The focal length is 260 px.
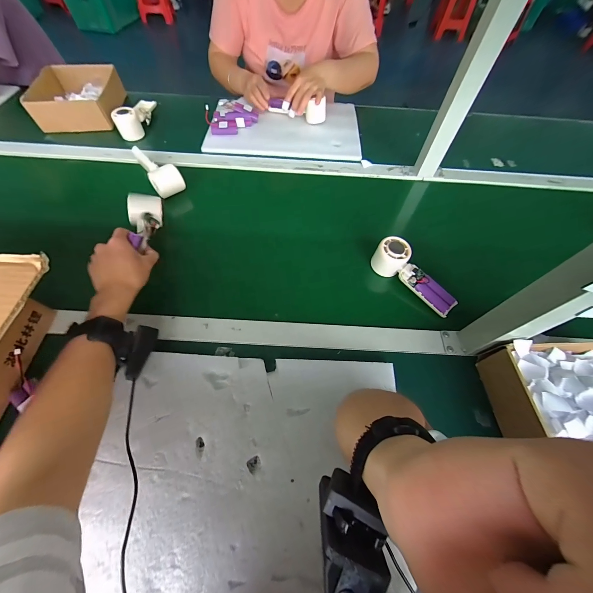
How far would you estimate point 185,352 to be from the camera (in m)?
0.40

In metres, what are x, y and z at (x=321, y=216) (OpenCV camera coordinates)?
(0.071, -0.223, 0.726)

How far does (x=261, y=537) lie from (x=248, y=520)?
22 mm

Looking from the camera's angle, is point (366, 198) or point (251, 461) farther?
point (366, 198)

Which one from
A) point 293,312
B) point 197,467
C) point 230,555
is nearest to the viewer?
point 230,555

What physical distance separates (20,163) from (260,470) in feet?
4.77

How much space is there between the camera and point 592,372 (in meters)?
0.35

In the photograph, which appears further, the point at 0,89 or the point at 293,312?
the point at 0,89

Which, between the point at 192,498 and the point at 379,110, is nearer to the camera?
the point at 192,498

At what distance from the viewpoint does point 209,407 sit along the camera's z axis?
0.36 meters

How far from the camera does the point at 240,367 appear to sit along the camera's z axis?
1.271 feet

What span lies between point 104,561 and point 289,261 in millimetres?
452

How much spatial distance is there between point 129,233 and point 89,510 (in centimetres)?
36.5

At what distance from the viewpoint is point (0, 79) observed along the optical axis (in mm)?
771

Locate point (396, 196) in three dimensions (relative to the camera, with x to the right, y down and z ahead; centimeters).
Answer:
(26.2, -26.2, 68.4)

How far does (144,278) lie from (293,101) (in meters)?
0.61

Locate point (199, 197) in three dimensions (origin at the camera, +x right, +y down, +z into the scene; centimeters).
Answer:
(-22.9, -23.4, 61.6)

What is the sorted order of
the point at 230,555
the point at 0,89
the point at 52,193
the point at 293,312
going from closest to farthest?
1. the point at 230,555
2. the point at 293,312
3. the point at 0,89
4. the point at 52,193

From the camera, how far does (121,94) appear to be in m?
0.75

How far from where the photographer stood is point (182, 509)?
0.999ft

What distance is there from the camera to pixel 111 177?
47.17 inches

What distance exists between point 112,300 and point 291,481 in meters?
0.33

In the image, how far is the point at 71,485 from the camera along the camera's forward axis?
0.24 metres
